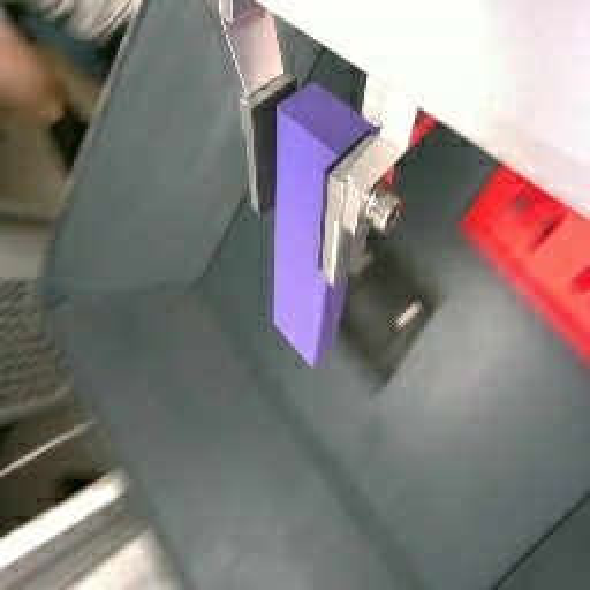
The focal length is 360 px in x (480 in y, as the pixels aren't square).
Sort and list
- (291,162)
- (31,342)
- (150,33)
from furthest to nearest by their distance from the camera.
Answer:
(31,342) → (150,33) → (291,162)

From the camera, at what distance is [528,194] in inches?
14.67

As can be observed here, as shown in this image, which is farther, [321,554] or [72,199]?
[72,199]

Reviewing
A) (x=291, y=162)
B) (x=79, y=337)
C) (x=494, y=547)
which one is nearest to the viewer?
(x=291, y=162)

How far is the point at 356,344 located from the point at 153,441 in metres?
0.29

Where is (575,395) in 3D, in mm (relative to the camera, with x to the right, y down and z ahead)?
(308, 81, 383)

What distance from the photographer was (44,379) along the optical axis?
153.5 centimetres

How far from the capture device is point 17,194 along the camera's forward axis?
6.907 feet

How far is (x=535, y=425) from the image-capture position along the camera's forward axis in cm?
39.9

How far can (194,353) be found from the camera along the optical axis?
54.4 centimetres

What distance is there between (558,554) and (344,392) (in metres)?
0.26

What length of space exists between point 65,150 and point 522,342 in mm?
962

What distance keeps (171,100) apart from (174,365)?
281 mm

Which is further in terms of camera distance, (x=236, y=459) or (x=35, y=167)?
(x=35, y=167)

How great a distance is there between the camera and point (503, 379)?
0.41m

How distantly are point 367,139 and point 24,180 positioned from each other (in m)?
2.54

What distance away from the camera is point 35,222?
4.707ft

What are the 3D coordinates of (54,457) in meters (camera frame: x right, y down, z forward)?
(-1.494, 0.779, 2.272)

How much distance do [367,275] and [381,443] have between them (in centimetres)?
16.7

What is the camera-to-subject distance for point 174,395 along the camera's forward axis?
1.686 ft

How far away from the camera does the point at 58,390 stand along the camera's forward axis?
157.9 cm

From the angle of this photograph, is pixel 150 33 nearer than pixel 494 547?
No

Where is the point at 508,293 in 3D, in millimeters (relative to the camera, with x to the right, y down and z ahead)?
(252, -1, 408)
